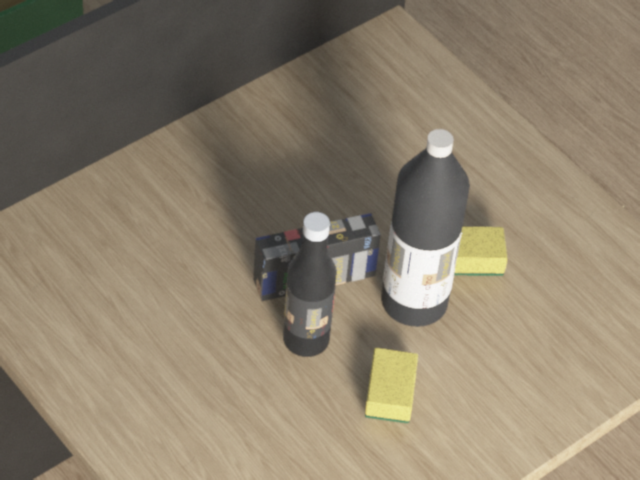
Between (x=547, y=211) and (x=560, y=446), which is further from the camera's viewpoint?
(x=547, y=211)

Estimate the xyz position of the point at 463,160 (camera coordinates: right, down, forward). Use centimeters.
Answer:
(19.9, -11.0, 261.9)

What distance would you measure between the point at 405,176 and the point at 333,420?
12.53 inches

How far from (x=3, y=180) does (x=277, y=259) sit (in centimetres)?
38.4

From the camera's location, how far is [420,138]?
2.640m

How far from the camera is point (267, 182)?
8.439ft

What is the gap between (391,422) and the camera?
233.7 cm

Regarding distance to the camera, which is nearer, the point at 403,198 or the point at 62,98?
the point at 403,198

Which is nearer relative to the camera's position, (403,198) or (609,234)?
(403,198)

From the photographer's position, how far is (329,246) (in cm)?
239.8

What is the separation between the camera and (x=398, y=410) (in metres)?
2.316

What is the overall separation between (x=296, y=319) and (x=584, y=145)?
1.365 m

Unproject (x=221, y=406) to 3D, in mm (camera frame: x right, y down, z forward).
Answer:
(-122, 206, 2337)

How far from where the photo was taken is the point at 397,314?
242.5cm

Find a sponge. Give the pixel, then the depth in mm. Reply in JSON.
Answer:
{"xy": [481, 252], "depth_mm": 2469}

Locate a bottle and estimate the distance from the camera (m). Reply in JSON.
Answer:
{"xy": [425, 234], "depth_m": 2.288}

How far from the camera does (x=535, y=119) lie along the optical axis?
3.601 metres

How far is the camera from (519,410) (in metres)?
2.360

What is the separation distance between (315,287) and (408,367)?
0.167 m
